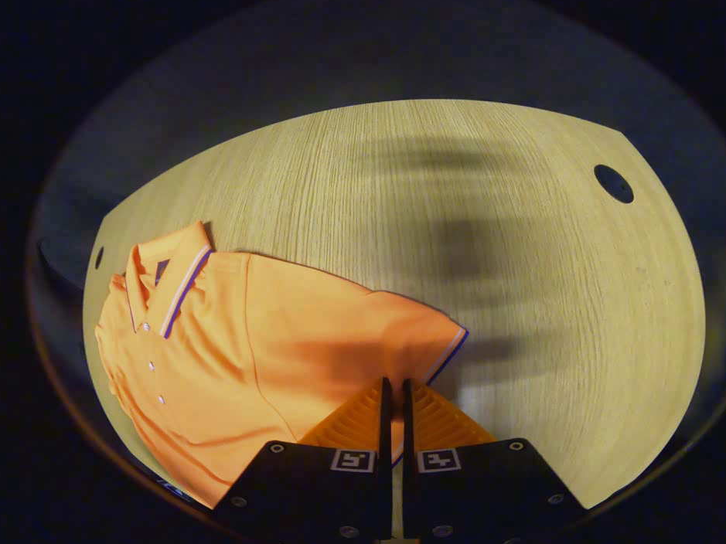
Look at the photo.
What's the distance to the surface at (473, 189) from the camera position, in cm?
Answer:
16.1 cm
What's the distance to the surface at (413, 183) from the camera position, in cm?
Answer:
17.3 cm
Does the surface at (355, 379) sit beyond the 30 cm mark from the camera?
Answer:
no
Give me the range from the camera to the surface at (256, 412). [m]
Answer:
0.147 m
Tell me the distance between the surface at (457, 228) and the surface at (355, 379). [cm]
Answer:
12.9 cm
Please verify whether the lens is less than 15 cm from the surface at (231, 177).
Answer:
no
